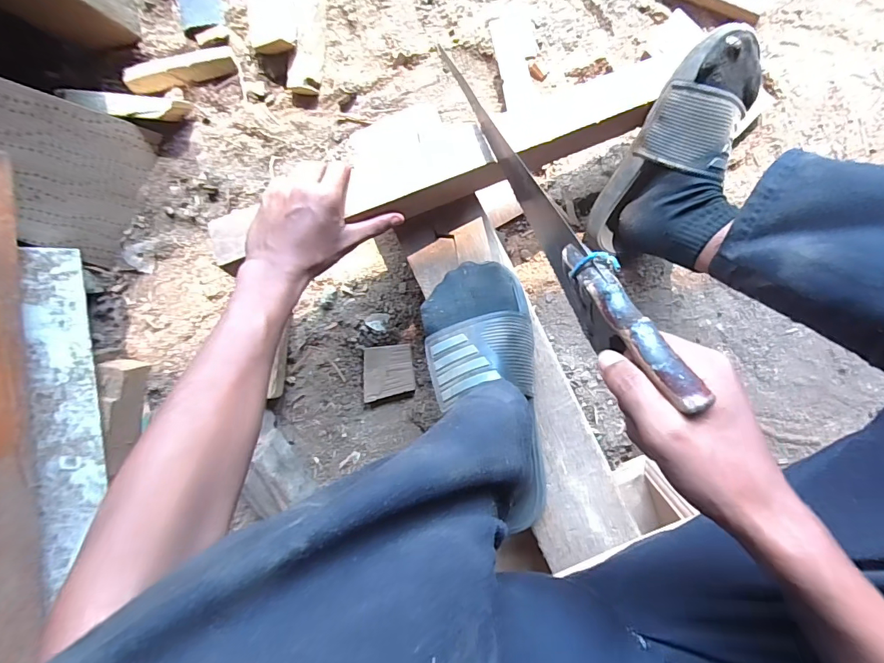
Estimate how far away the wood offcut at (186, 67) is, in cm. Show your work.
Endpoints: (123, 83), (233, 56)
Real span ≈ 13.9 cm
Span in pixels = √((233 − 123)² + (83 − 56)²) = 113 px
Focal length ≈ 440 px
Depth = focal length × real span ÷ span in pixels = 440 × 13.9 ÷ 113 = 54.1 cm
